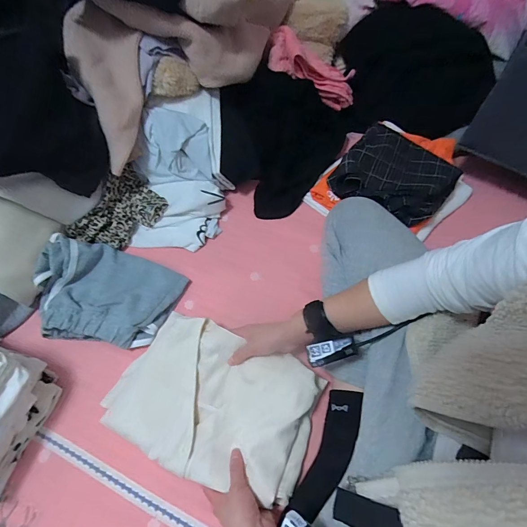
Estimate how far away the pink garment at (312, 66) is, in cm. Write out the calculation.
Edges: (270, 41), (352, 98)
Physical span ≈ 22.9 cm
Apparent span = √((352 − 270)² + (98 − 41)²) = 100 px
Focal length ≈ 330 px
Depth = focal length × physical span / apparent span = 330 × 22.9 / 100 = 75.6 cm
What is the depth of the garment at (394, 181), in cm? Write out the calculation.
Edges: (348, 151), (439, 208)
Physical span ≈ 21.5 cm
Apparent span = √((439 − 348)² + (208 − 151)²) = 107 px
Depth = focal length × physical span / apparent span = 330 × 21.5 / 107 = 66.3 cm
